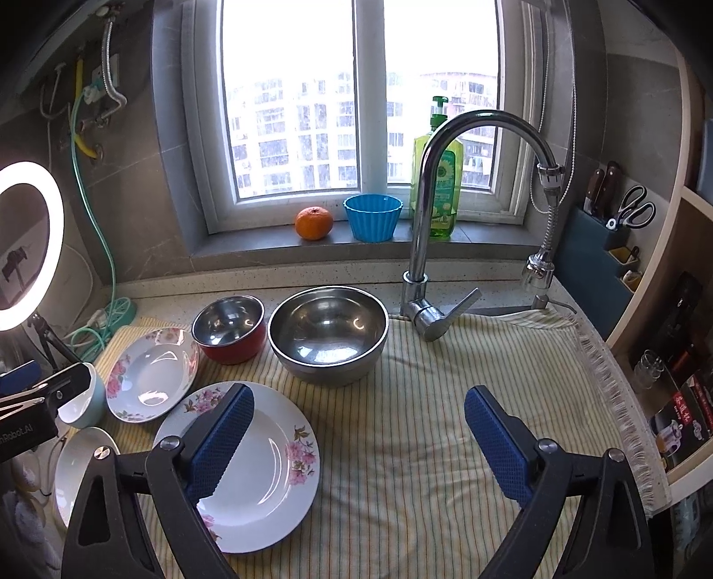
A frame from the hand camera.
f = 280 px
Not the length, the width: how wide is the blue cup? Report lengths in mm. A rough figure will do. Write numbers in words.
ninety-two millimetres
closer to camera: the striped cloth or the faucet?
the striped cloth
